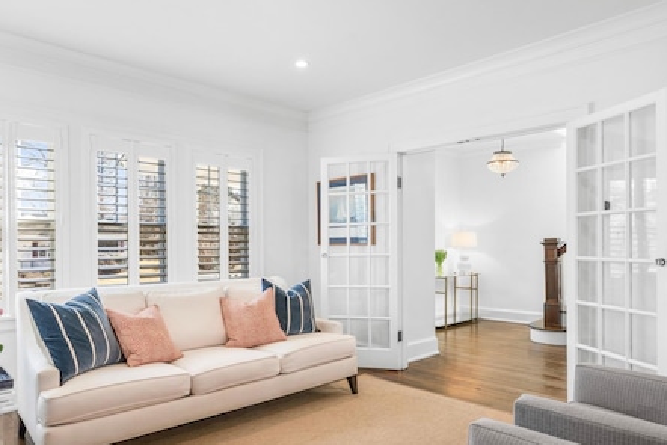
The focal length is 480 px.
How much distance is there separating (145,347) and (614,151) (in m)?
3.13

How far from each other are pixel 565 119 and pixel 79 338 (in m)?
3.46

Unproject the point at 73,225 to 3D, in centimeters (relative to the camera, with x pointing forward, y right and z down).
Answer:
(354, -198, 2)

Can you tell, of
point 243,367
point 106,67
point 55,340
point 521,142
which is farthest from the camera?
point 521,142

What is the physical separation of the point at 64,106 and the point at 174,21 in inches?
46.8

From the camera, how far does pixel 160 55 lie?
3.62 metres

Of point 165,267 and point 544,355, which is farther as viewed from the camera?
point 544,355

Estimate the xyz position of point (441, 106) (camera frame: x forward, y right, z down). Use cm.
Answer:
(425, 93, -100)

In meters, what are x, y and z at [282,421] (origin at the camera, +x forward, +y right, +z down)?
(3.09, -0.34, 1.32)

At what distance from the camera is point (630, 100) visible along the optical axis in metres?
3.05

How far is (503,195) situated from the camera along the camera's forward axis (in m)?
7.43

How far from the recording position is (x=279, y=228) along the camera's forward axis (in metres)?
4.98

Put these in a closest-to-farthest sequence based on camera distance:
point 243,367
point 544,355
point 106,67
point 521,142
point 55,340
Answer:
point 55,340
point 243,367
point 106,67
point 544,355
point 521,142

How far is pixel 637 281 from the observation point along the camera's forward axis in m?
2.90

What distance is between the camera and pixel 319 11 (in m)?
3.00

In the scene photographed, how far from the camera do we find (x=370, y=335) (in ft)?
15.1

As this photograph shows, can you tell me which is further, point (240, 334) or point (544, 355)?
point (544, 355)

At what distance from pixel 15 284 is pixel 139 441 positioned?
1.47 metres

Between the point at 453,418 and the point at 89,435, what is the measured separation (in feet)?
7.28

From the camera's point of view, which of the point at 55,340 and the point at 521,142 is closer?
the point at 55,340

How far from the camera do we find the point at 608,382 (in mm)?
2050

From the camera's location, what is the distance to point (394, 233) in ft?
14.9

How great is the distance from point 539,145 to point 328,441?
5.76m
